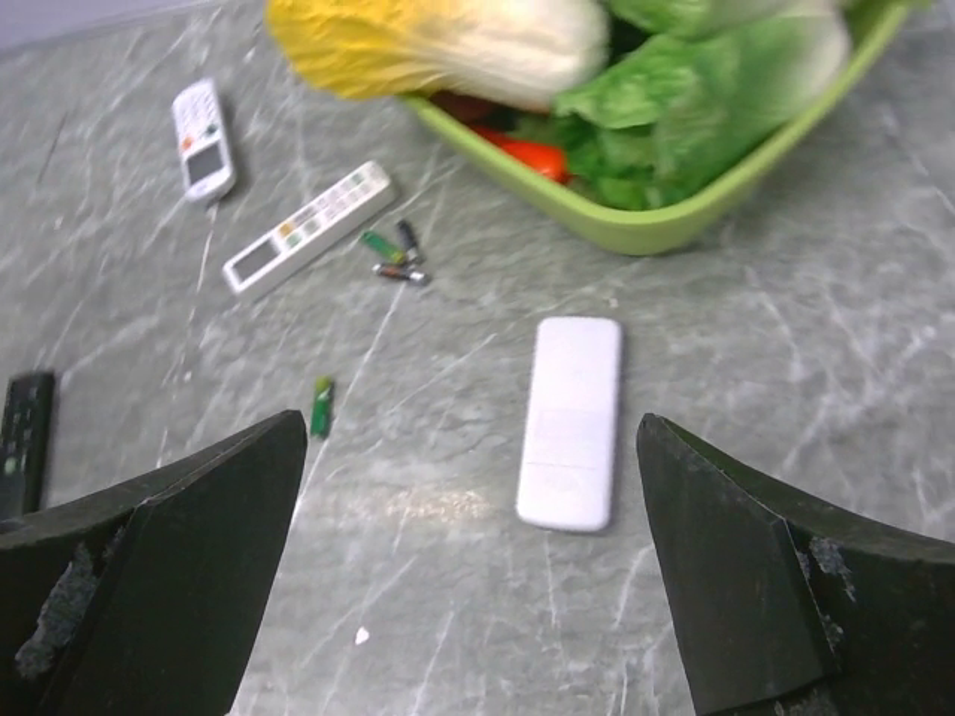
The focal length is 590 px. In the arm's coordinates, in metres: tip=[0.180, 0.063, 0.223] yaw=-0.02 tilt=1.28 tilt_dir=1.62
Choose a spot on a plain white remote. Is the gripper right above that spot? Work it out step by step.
Plain white remote: pixel (570, 421)
Spot straight below the gripper: (563, 523)
Offset right in the image ≈ 0.006 m
Offset up in the image ≈ 0.060 m
Image right, in the arm's axes = (cos(yaw), sin(yaw)) = (cos(-0.02), sin(-0.02)) = (1.000, -0.020)
Image up, in the arm's axes = (-sin(yaw), cos(yaw)) = (0.020, 1.000)
Move = offset right · image right + offset up · image up = 0.006 · (1.000, -0.020) + 0.060 · (0.020, 1.000) = (0.007, 0.060) m
Goal = tip + move = (0.180, 0.063) + (0.007, 0.060) = (0.187, 0.123) m
Length of the move = √(0.007² + 0.060²) = 0.060 m
Lined up (within 0.02 m)? 0.060 ≥ 0.02, so no
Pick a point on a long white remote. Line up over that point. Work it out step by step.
Long white remote: pixel (309, 227)
Spot straight below the gripper: (563, 523)
Offset right in the image ≈ -0.191 m
Offset up in the image ≈ 0.229 m
Image right, in the arm's axes = (cos(yaw), sin(yaw)) = (cos(-0.02), sin(-0.02)) = (1.000, -0.020)
Image up, in the arm's axes = (-sin(yaw), cos(yaw)) = (0.020, 1.000)
Move = offset right · image right + offset up · image up = -0.191 · (1.000, -0.020) + 0.229 · (0.020, 1.000) = (-0.186, 0.233) m
Goal = tip + move = (0.180, 0.063) + (-0.186, 0.233) = (-0.006, 0.296) m
Length of the move = √((-0.186)² + 0.233²) = 0.298 m
Lined up before the move (within 0.02 m)? 0.298 ≥ 0.02, so no
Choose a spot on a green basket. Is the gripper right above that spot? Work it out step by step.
Green basket: pixel (702, 209)
Spot straight below the gripper: (563, 523)
Offset right in the image ≈ 0.091 m
Offset up in the image ≈ 0.161 m
Image right, in the arm's axes = (cos(yaw), sin(yaw)) = (cos(-0.02), sin(-0.02)) = (1.000, -0.020)
Image up, in the arm's axes = (-sin(yaw), cos(yaw)) = (0.020, 1.000)
Move = offset right · image right + offset up · image up = 0.091 · (1.000, -0.020) + 0.161 · (0.020, 1.000) = (0.094, 0.159) m
Goal = tip + move = (0.180, 0.063) + (0.094, 0.159) = (0.274, 0.222) m
Length of the move = √(0.094² + 0.159²) = 0.185 m
Lined up (within 0.02 m)? 0.185 ≥ 0.02, so no
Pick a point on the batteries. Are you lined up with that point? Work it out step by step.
Batteries: pixel (394, 254)
Spot straight below the gripper: (563, 523)
Offset right in the image ≈ -0.121 m
Offset up in the image ≈ 0.201 m
Image right, in the arm's axes = (cos(yaw), sin(yaw)) = (cos(-0.02), sin(-0.02)) = (1.000, -0.020)
Image up, in the arm's axes = (-sin(yaw), cos(yaw)) = (0.020, 1.000)
Move = offset right · image right + offset up · image up = -0.121 · (1.000, -0.020) + 0.201 · (0.020, 1.000) = (-0.117, 0.203) m
Goal = tip + move = (0.180, 0.063) + (-0.117, 0.203) = (0.063, 0.266) m
Length of the move = √((-0.117)² + 0.203²) = 0.234 m
Lined up (within 0.02 m)? 0.234 ≥ 0.02, so no
